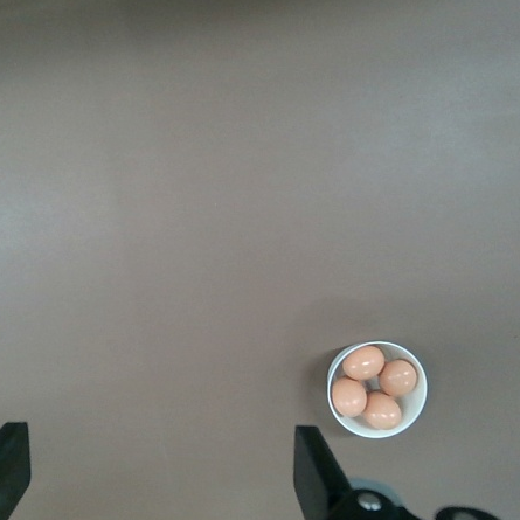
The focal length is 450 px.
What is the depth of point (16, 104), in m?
0.572
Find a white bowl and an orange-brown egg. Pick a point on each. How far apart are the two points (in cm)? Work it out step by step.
White bowl: pixel (411, 402), depth ≈ 55.0 cm
Orange-brown egg: pixel (362, 365), depth ≈ 53.8 cm
Difference in the image plane ≈ 8.1 cm
Depth difference = 55.0 − 53.8 = 1.2 cm
Total distance = √(difference in the image plane² + depth difference²) = √(8.1² + 1.2²) = 8.2 cm
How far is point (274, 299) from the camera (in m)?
0.581
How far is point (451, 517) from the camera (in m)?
0.098
